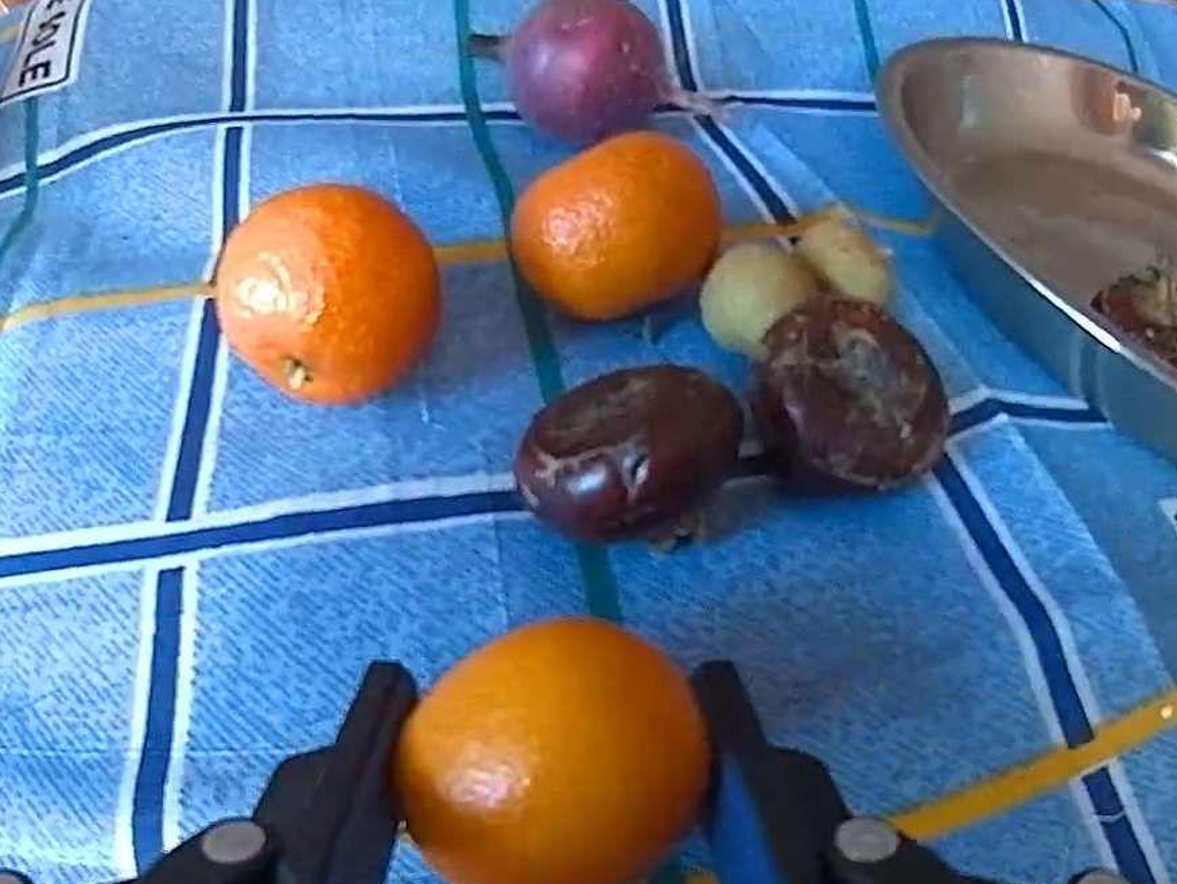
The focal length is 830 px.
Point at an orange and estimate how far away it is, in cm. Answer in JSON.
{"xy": [554, 760], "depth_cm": 8.8}
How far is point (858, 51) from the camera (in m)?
0.274
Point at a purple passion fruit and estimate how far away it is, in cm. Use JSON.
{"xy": [583, 64], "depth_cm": 21.7}
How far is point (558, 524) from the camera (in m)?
0.137
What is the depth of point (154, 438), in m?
0.165
